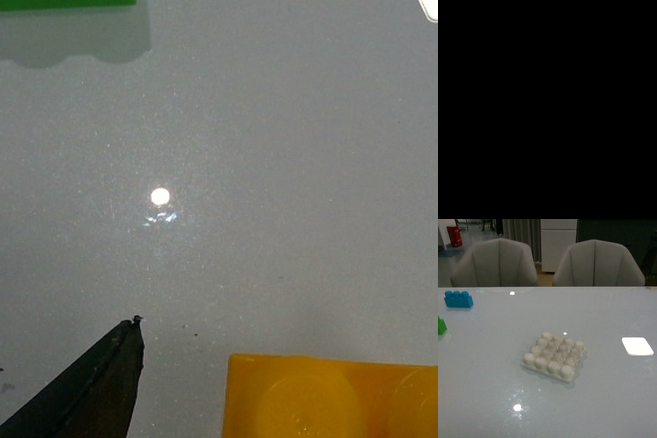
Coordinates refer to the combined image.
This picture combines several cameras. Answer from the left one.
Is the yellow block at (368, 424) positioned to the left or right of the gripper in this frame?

right

